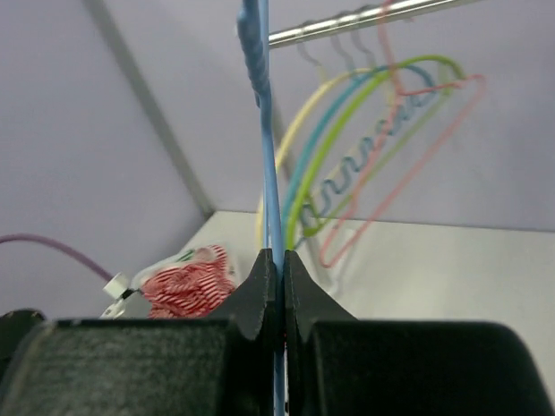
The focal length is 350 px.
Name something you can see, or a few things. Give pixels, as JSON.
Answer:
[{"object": "blue hanger", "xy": [254, 49]}]

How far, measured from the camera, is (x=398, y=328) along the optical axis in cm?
3.3

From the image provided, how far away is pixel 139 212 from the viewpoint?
100.2cm

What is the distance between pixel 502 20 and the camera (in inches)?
20.48

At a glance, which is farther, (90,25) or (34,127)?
(90,25)

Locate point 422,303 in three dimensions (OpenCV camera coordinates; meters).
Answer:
(0.279, 0.184, 0.662)

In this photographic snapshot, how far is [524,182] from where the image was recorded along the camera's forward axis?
66.0 cm

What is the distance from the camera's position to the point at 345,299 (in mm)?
729

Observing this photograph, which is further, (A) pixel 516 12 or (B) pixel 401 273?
(B) pixel 401 273

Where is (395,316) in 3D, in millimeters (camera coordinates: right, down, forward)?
(225, 207, 660)

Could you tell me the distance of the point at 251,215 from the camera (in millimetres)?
1110

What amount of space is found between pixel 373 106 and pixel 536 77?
270 millimetres

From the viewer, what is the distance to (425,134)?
0.692m

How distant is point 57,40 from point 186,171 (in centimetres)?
46.0

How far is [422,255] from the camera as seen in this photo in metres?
0.756

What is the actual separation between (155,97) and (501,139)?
855 mm

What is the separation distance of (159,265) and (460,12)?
0.797 metres

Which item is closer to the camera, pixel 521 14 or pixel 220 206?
pixel 521 14
